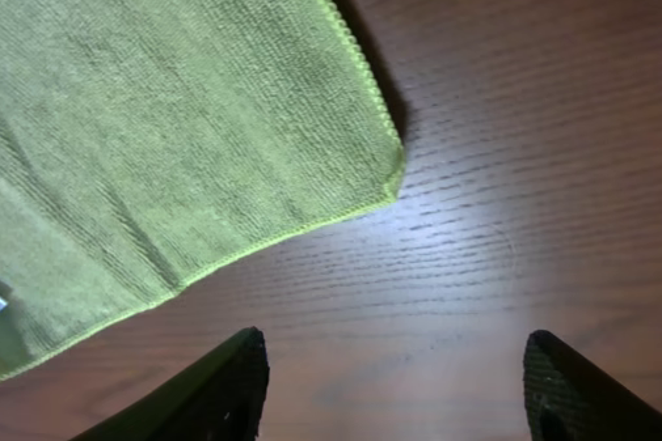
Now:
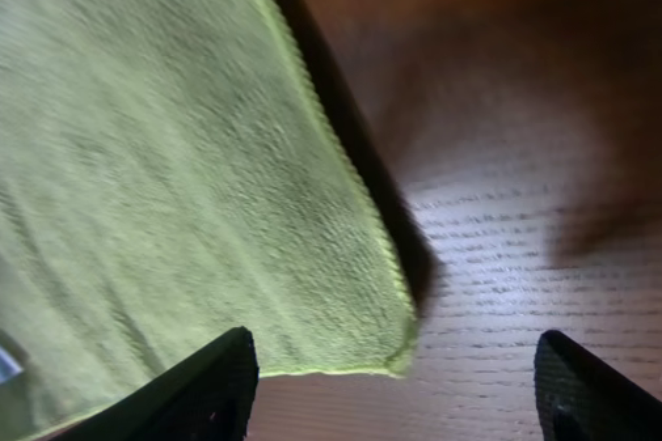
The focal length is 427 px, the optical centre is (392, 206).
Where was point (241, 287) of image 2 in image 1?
[248, 160]
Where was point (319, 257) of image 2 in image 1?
[321, 114]
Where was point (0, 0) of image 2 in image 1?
out of view
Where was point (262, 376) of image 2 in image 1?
[268, 246]
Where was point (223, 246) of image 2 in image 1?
[231, 124]
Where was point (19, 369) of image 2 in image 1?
[3, 303]
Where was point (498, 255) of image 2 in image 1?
[458, 91]
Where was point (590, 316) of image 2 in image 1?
[524, 129]
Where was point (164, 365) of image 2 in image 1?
[170, 260]
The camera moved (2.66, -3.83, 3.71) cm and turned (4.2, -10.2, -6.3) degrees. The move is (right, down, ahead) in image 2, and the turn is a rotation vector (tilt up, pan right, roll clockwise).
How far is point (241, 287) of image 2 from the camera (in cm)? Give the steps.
Same point in image 1: (248, 160)
Lens distortion: small
Corrected for the turn = (248, 160) rotated by (-4.2, 10.2, 6.3) degrees = (333, 182)
Shift in y = 182 - 287 = -105 px
Pixels from centre = 182 - 206 = -24 px
Depth = (focal length * move down - pixels from centre * move ahead) / shift = (427 * (-3.83) - (-24) * 3.71) / (-105) = (-1635.41 - (-89.04)) / (-105) = -1546.37 / (-105) = 14.7 cm
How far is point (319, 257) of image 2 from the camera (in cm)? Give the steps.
Same point in image 1: (321, 114)
Lens distortion: small
Corrected for the turn = (321, 114) rotated by (-4.2, 10.2, 6.3) degrees = (406, 144)
Shift in y = 144 - 257 = -113 px
Pixels from centre = 144 - 206 = -62 px
Depth = (focal length * move down - pixels from centre * move ahead) / shift = (427 * (-3.83) - (-62) * 3.71) / (-113) = (-1635.41 - (-230.02)) / (-113) = -1405.39 / (-113) = 12.4 cm
